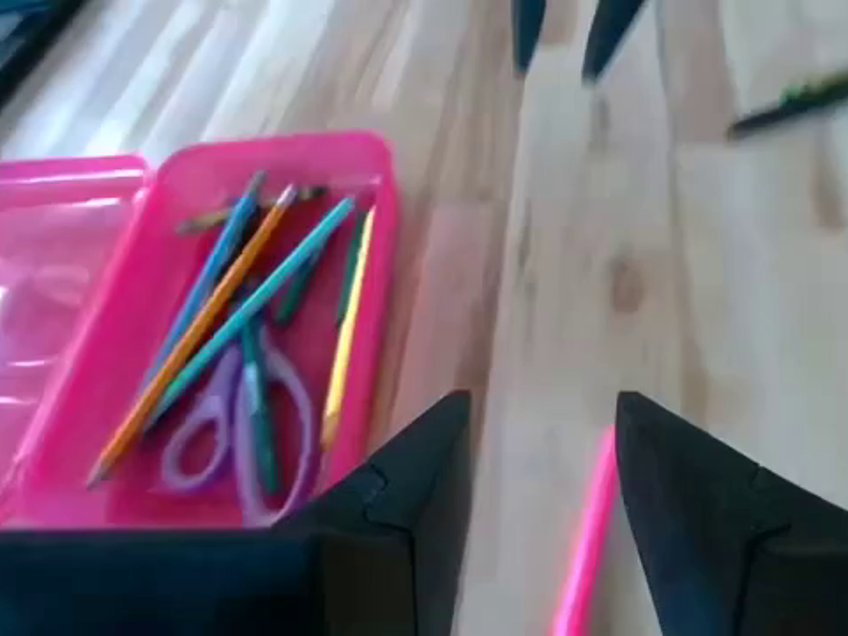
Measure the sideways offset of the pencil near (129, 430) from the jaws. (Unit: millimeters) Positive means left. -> 191
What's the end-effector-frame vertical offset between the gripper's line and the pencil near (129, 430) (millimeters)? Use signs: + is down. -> 87
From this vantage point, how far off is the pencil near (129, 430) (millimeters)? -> 276
